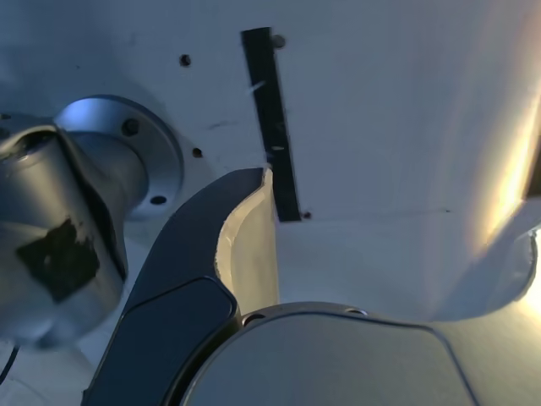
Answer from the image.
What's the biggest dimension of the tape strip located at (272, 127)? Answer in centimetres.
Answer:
15.0cm
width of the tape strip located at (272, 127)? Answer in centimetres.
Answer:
1.8cm
